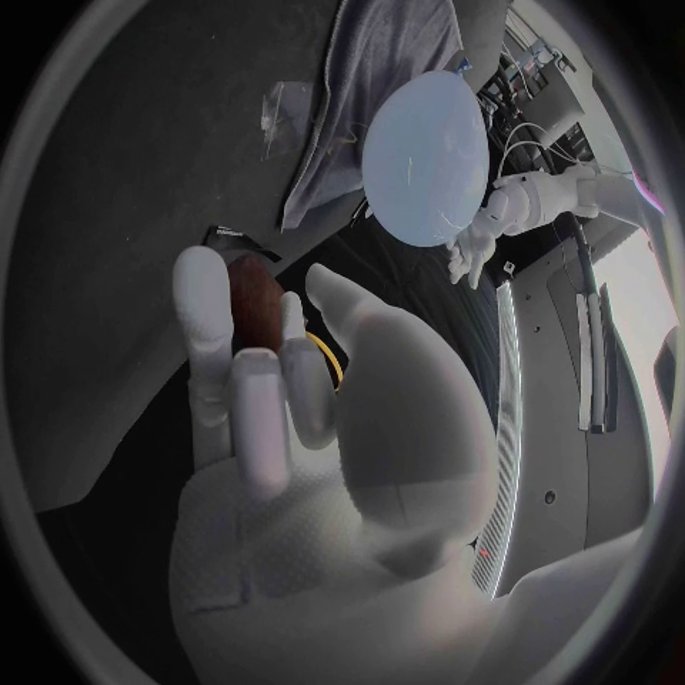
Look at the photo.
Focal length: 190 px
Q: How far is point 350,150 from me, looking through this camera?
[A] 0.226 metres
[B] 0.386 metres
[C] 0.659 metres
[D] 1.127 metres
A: [A] 0.226 metres
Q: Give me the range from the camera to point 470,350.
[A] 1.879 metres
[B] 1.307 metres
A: [B] 1.307 metres
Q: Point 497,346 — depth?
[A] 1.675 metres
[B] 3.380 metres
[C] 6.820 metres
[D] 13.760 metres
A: [A] 1.675 metres
